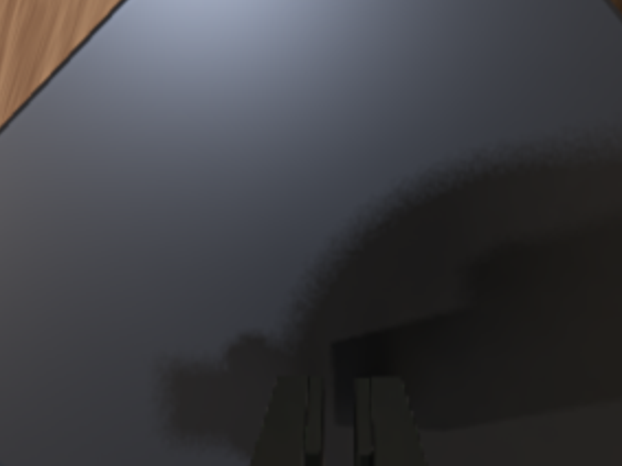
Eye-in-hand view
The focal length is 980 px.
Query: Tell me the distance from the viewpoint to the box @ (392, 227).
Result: About 14.7 cm
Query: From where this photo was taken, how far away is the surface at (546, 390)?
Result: About 15.5 cm
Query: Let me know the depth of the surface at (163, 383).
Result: About 16.0 cm
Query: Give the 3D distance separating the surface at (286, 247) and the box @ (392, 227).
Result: About 1.6 cm
